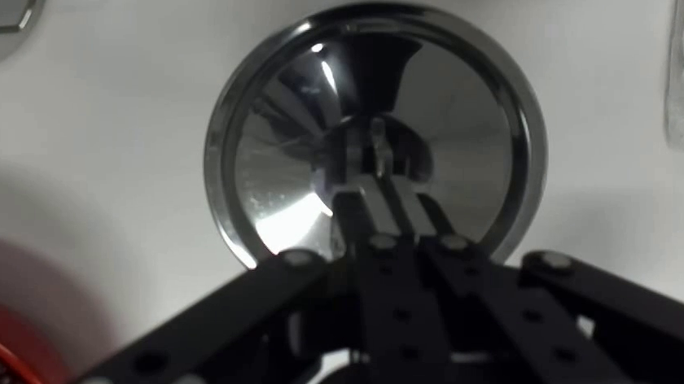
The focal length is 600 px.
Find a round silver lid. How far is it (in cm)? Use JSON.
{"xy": [393, 63], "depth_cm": 17.5}
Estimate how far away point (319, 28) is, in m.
0.174
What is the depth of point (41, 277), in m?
0.279
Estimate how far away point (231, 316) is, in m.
0.103
